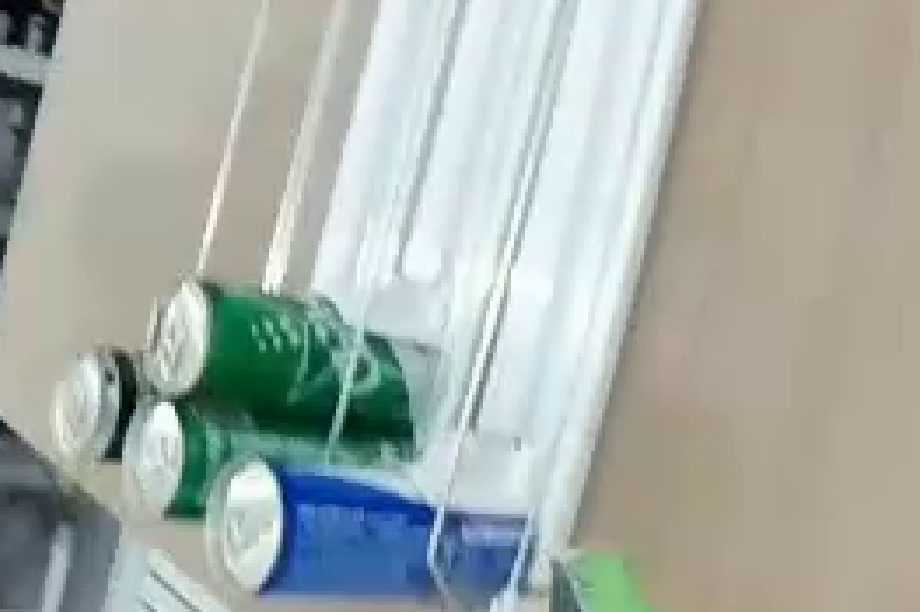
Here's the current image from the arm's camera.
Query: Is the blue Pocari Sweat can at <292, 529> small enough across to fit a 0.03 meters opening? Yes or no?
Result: No.
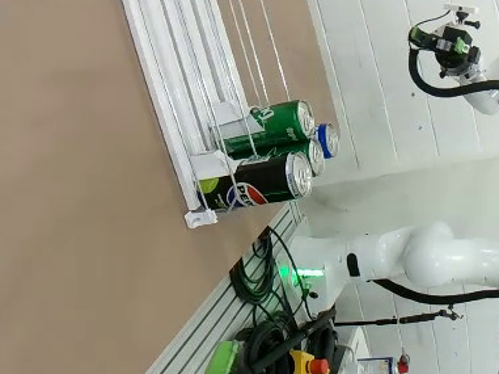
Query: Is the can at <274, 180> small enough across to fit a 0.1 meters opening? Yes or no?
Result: Yes.
